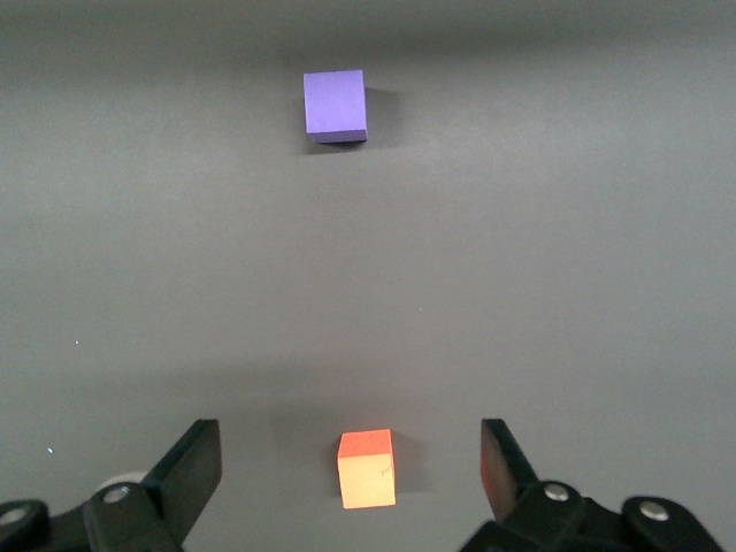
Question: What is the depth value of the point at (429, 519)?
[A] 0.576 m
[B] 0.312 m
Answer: [A] 0.576 m

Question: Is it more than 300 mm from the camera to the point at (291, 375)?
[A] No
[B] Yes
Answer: [B] Yes

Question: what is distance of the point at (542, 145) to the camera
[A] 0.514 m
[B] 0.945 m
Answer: [A] 0.514 m

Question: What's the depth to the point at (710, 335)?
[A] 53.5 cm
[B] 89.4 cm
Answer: [A] 53.5 cm

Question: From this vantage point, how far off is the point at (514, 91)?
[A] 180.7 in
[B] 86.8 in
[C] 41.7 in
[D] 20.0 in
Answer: [D] 20.0 in

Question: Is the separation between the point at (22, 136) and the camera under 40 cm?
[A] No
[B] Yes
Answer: [A] No

